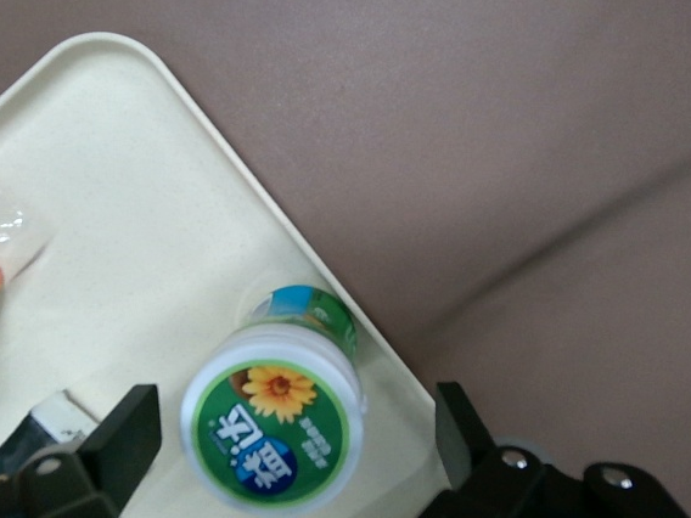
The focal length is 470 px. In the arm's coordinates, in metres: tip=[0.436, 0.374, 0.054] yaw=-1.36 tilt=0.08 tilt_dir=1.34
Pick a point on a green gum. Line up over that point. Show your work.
Green gum: pixel (275, 415)
Where the gripper would land: (301, 387)
Error right in the picture ≈ -0.005 m
Error up in the picture ≈ 0.001 m
Picture right, in the arm's axes = (cos(yaw), sin(yaw)) = (cos(-1.36), sin(-1.36)) = (0.209, -0.978)
Picture up, in the arm's axes = (-sin(yaw), cos(yaw)) = (0.978, 0.209)
Move = error right × picture right + error up × picture up = -0.005 × (0.209, -0.978) + 0.001 × (0.978, 0.209) = (0.000, 0.005) m
New position = tip + move = (0.436, 0.374) + (0.000, 0.005) = (0.436, 0.379) m
Distance to move = √(0.000² + 0.005²) = 0.005 m
Lined up to begin with (within 0.02 m)? 0.005 < 0.02, so yes
